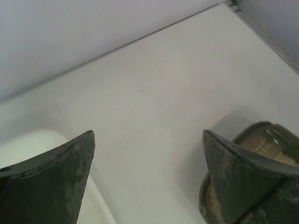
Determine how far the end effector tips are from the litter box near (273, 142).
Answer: 12.7 inches
